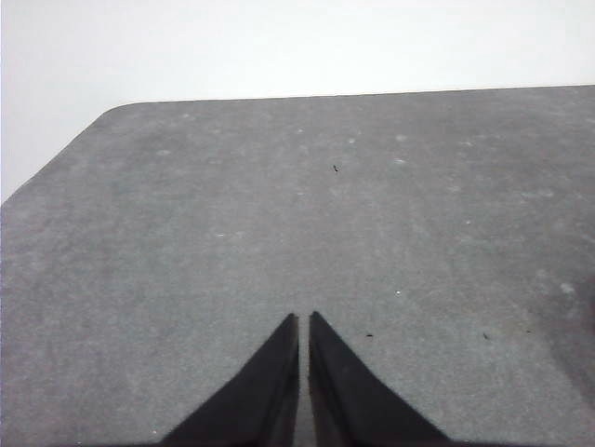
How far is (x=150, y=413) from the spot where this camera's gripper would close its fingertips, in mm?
153

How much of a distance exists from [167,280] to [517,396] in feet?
0.80

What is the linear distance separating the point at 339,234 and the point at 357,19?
420 millimetres

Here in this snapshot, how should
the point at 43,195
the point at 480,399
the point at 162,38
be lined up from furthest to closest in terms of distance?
1. the point at 162,38
2. the point at 43,195
3. the point at 480,399

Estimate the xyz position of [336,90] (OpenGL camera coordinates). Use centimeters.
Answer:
(5.2, 21.9, -69.6)

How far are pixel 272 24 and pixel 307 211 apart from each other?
1.235ft

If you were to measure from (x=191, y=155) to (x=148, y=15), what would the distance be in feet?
0.87

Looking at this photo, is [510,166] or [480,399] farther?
[510,166]

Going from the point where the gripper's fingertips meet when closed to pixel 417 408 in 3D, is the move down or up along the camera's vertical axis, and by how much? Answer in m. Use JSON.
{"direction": "down", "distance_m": 0.069}

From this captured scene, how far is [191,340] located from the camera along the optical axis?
10.65 inches

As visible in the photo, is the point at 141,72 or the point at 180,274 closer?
the point at 180,274

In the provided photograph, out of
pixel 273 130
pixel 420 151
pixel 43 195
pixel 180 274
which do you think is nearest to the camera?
pixel 180 274

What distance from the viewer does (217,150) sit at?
0.53 metres

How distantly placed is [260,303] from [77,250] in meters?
0.17

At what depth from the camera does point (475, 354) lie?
0.841 ft

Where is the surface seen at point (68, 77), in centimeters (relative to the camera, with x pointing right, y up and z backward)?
(-36.9, 22.9, -66.3)

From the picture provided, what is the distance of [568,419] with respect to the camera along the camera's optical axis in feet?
0.72

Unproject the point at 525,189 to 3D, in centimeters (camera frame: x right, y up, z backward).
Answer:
(22.0, 3.4, -42.2)

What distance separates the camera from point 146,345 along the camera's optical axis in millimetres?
269

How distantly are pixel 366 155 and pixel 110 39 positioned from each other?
436mm

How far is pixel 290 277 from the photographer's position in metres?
0.32

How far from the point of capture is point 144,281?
0.32 m

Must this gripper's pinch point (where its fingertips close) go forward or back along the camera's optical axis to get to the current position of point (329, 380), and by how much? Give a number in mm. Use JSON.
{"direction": "back", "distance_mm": 38}

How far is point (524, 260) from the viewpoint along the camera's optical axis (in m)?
0.33

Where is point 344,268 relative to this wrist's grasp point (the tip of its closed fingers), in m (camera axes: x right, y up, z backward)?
(0.030, -0.005, -0.204)

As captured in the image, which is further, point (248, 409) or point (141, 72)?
point (141, 72)

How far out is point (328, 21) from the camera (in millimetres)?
639
